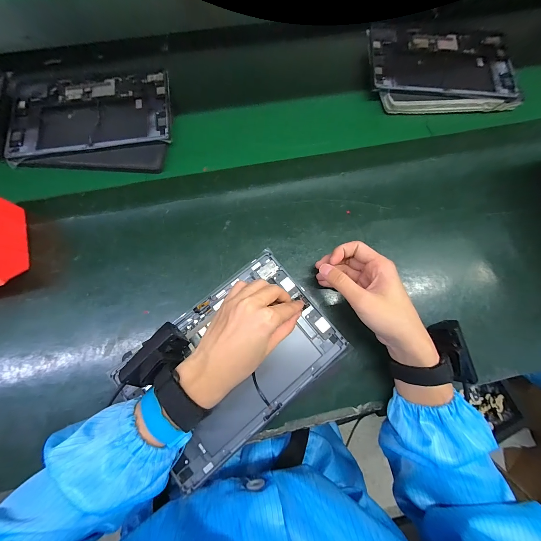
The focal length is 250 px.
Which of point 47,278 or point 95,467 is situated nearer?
point 95,467

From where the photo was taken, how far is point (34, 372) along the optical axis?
320 mm

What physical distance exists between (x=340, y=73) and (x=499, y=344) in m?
0.59

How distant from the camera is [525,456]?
819mm

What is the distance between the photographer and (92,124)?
41.1 centimetres

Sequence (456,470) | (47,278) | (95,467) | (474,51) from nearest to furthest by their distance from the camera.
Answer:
(95,467)
(456,470)
(47,278)
(474,51)

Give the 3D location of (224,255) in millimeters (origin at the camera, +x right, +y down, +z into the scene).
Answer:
(-69, -23, 371)

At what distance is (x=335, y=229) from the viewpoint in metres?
0.39

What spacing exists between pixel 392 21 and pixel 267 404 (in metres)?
0.71

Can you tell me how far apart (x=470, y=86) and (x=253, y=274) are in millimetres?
536

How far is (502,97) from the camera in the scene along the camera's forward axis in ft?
1.44

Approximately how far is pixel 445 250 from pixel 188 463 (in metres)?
0.46

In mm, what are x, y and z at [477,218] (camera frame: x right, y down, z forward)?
(336, -84, 400)

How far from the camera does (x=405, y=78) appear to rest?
46.1cm

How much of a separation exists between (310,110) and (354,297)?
0.38 meters

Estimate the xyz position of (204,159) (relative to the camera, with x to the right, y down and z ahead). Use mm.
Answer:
(-113, -190, 420)

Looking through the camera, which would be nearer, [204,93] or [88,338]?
[88,338]

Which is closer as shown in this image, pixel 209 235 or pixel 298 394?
pixel 298 394

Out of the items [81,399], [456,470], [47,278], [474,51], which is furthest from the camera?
[474,51]

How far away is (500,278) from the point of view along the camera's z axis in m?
0.38

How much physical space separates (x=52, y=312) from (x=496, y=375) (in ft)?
2.03

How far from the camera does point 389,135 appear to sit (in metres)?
0.44

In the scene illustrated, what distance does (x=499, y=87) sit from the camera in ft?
1.46
